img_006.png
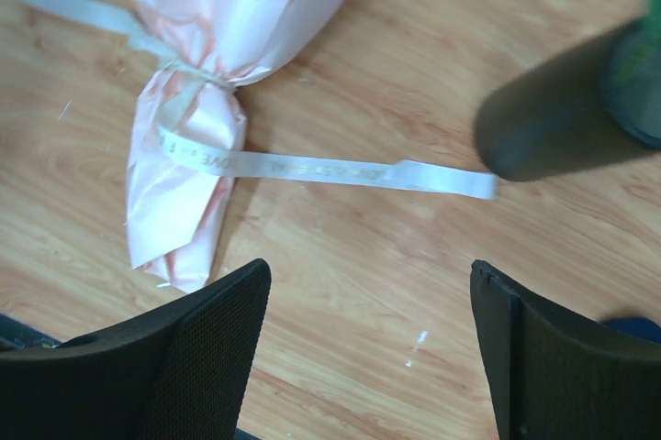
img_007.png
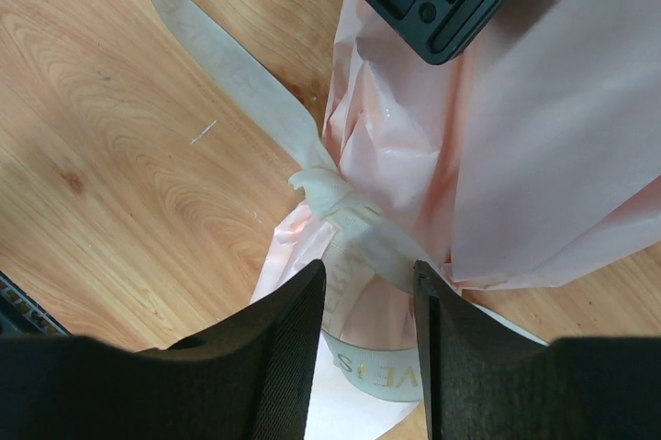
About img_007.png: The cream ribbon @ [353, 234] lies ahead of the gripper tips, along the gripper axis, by 0.3in.
